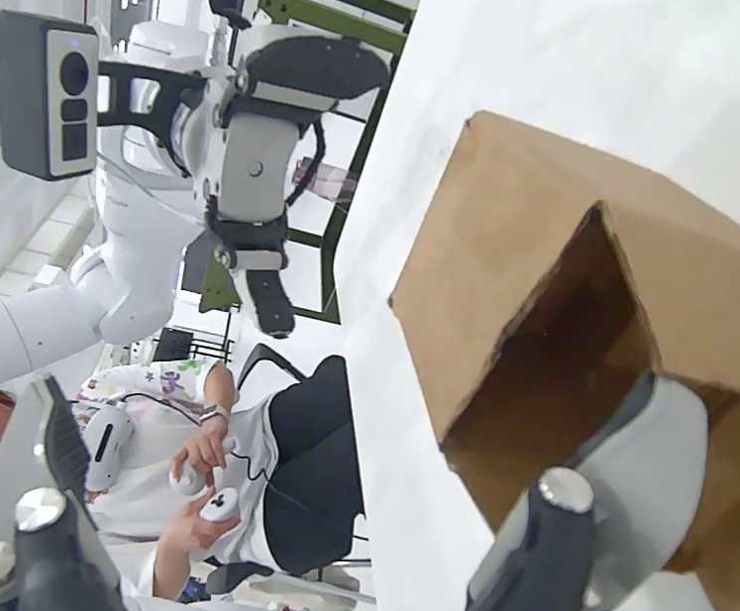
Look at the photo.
- Measure the straight-line distance from point [482, 317] to point [19, 283]. I need it in cm.
= 649.5
- does point [482, 317] sit closer to the lens than point [723, 268] does
Write 1 for yes and 0 for no.
= 0
- how far apart point [22, 229] and point [420, 600]
I need it in cm.
= 667.6
- How far does point [156, 319] sit from point [74, 157] (cm)?
= 33.7
- Quick one: depth of point [420, 600] (cm)?
= 28.7
- Farther one, point [74, 157] or point [156, 319]?
= point [156, 319]
- Tell me if point [22, 229] is beyond 800 centimetres from the camera. Write 1 for yes and 0 for no.
= 0
- Work out how far point [19, 283] is from the camera's viewpoint. I need it in cm.
= 511.7
